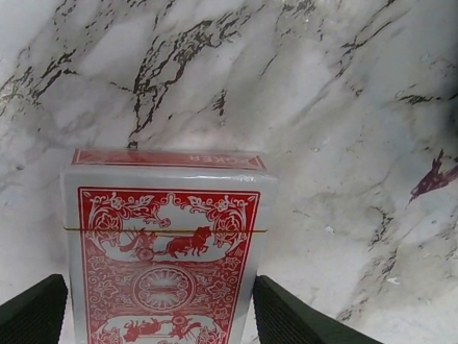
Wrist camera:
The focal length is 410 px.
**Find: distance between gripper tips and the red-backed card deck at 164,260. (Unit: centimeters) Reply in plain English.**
From the fingertips, the distance to the red-backed card deck at 164,260 comes to 1.7 cm.

